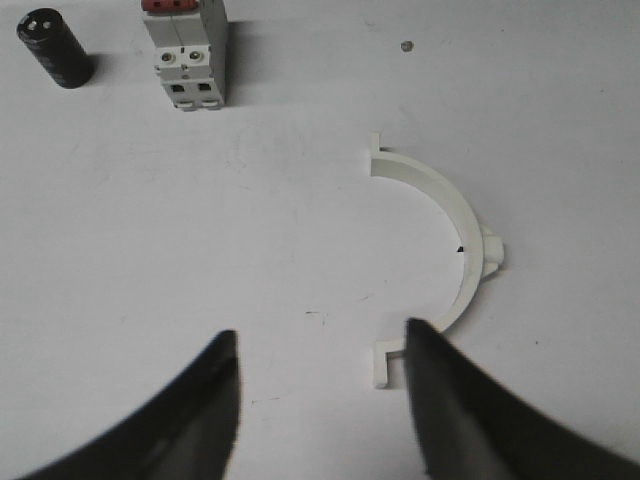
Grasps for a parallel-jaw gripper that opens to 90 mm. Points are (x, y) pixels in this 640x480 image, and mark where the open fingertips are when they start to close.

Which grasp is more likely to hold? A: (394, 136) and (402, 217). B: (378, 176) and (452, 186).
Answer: A

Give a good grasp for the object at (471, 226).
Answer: [[429, 221], [477, 205]]

